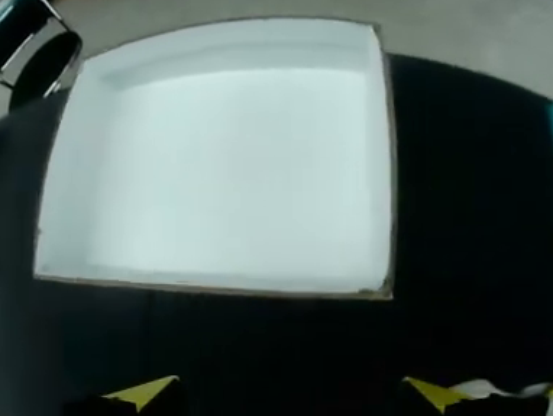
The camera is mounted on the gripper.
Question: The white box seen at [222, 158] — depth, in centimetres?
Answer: Looks like 36.8 centimetres.

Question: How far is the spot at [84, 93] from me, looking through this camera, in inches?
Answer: About 13.4 inches.

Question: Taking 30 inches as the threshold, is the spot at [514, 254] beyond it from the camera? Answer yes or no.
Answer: no

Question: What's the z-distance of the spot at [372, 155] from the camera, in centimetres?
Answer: About 32.4 centimetres.

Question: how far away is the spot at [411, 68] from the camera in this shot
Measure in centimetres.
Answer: That's 37.4 centimetres.

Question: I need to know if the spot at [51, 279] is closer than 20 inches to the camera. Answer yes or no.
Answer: yes

